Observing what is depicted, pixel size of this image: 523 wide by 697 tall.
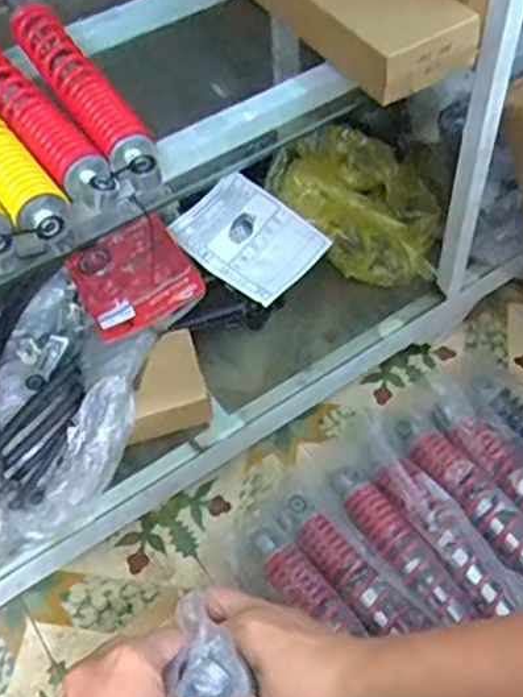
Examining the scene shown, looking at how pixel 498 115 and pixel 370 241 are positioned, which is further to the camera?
pixel 370 241

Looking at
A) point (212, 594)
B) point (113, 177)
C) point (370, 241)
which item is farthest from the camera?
point (370, 241)

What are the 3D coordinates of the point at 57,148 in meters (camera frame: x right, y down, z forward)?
(-0.169, -0.166, 0.639)

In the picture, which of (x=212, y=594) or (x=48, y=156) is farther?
(x=48, y=156)

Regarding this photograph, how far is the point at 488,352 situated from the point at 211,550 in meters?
0.47

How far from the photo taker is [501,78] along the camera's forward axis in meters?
0.76

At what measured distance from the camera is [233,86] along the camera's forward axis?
1089 mm

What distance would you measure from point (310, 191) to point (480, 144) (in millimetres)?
285

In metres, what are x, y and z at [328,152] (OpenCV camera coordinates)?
(0.091, -0.267, 1.036)

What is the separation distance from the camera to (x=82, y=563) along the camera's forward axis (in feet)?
3.16

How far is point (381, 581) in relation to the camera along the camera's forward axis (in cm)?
87.8

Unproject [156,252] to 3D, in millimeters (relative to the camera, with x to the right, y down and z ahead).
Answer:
(-132, -121, 968)

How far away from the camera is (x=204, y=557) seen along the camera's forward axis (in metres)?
0.95

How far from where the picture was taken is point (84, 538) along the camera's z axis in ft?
2.93

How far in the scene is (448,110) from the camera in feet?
3.08

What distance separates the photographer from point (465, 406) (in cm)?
97.3

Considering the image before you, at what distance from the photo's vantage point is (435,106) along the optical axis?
0.96 metres

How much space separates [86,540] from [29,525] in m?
0.07

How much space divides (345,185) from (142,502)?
1.642 feet

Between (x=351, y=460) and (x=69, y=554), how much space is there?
359 mm

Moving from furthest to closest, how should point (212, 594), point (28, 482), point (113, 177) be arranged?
point (28, 482) > point (113, 177) > point (212, 594)

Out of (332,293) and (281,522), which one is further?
(332,293)

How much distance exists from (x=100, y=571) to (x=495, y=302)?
26.60 inches
